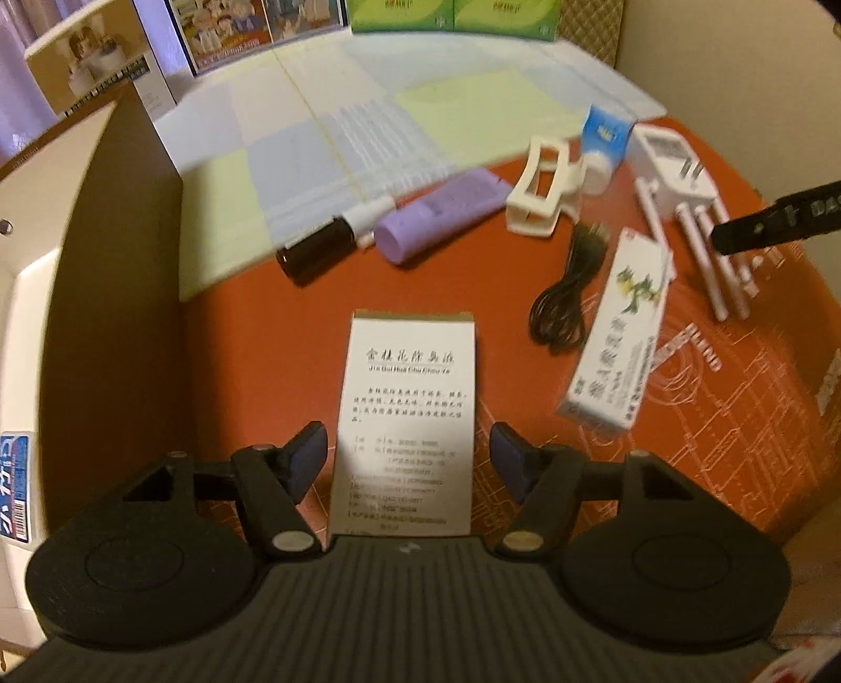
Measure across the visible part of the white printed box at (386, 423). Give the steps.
True size: about 5.2 cm
Endpoints: (337, 422), (474, 427)
Apparent size = sqrt((474 - 337)^2 + (427 - 422)^2) = 137 px
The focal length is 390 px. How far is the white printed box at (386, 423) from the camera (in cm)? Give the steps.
Depth = focal length * true size / apparent size = 390 * 5.2 / 137 = 14.8 cm
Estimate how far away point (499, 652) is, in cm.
3.7
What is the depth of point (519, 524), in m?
0.07
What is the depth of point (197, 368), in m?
0.22
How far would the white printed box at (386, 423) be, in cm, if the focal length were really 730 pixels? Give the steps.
Depth = focal length * true size / apparent size = 730 * 5.2 / 137 = 27.7 cm
